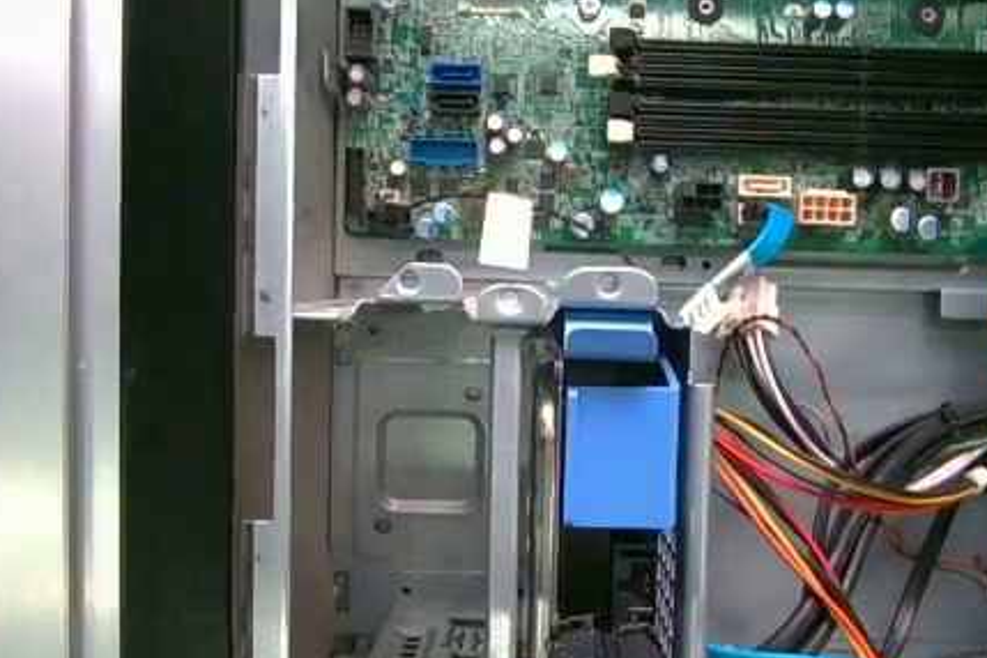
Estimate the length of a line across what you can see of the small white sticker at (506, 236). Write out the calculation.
Real size ≈ 2.2 cm
Endpoints: (502, 268), (513, 195)
Size in the image = √((513 - 502)² + (268 - 195)²) = 74 px
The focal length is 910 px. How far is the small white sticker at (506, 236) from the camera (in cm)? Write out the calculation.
Depth = focal length · real size / size in the image = 910 · 2.2 / 74 = 27.1 cm
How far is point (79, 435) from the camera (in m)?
0.324
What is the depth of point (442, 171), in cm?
30.2
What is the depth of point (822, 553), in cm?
26.4
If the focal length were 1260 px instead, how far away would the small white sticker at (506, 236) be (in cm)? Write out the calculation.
Depth = focal length · real size / size in the image = 1260 · 2.2 / 74 = 37.5 cm
